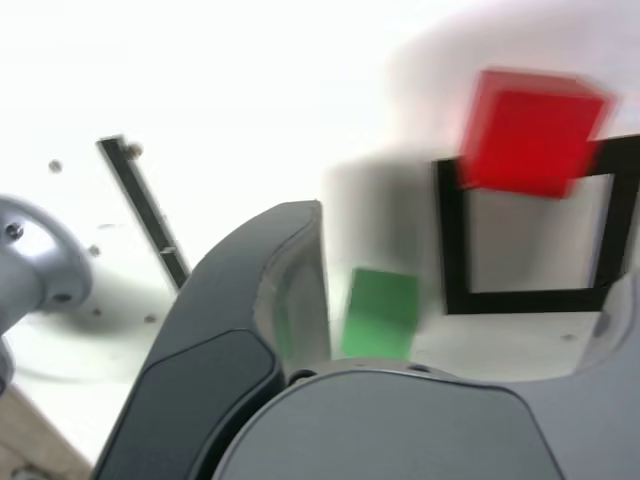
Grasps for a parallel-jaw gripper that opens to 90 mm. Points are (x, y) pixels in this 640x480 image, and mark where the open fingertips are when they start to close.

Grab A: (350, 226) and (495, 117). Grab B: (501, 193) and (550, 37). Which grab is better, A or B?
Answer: B

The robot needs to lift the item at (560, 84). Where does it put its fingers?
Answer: [[434, 182], [632, 46]]

